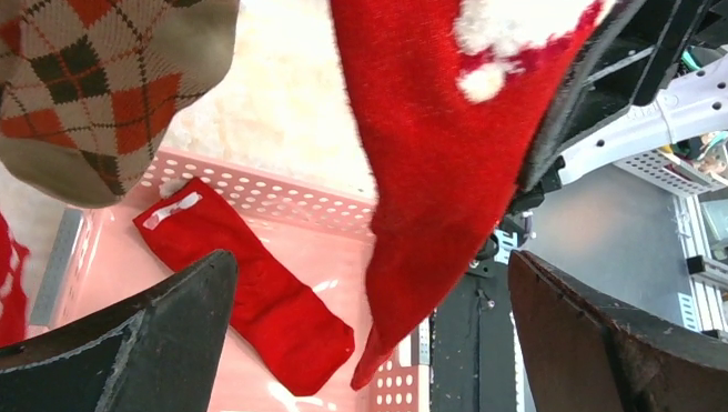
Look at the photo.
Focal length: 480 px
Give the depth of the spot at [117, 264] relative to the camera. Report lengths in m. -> Its depth is about 0.407 m.
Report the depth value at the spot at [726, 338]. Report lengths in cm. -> It's 74.0 cm away.
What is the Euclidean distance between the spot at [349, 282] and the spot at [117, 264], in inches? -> Best guess: 8.6 in.
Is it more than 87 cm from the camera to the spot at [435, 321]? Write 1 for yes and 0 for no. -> 0
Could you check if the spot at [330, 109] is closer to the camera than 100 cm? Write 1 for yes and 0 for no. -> 1
